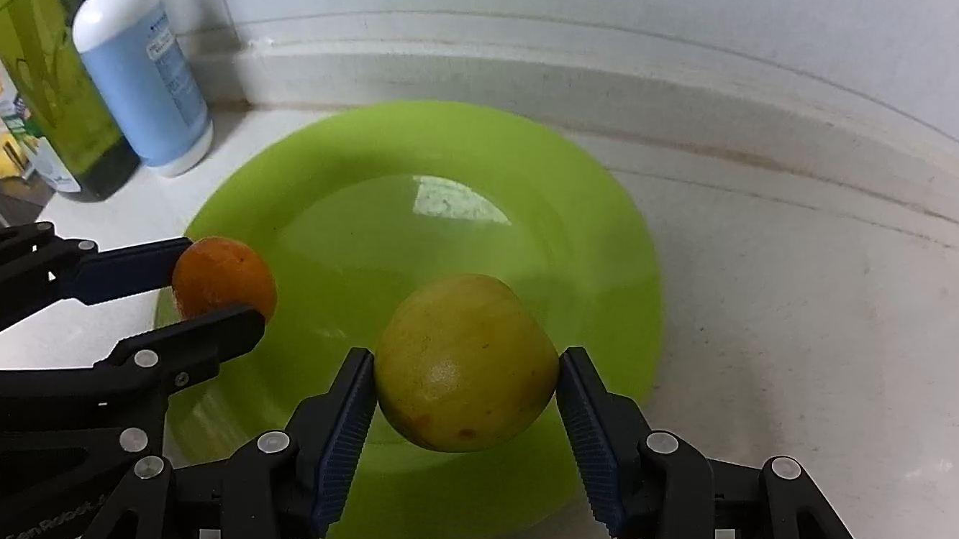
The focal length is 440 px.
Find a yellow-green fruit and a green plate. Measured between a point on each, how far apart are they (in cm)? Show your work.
Yellow-green fruit: at (466, 367), depth: about 9.9 cm
Green plate: at (374, 202), depth: about 21.8 cm
Offset across the image: about 6.6 cm
Depth offset = 21.8 - 9.9 = 11.9 cm
Straight-line distance = sqrt(offset across the image^2 + depth offset^2) = sqrt(6.6^2 + 11.9^2) = 13.6 cm
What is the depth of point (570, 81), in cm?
22.9
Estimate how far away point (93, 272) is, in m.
0.114
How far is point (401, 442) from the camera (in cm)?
14.6
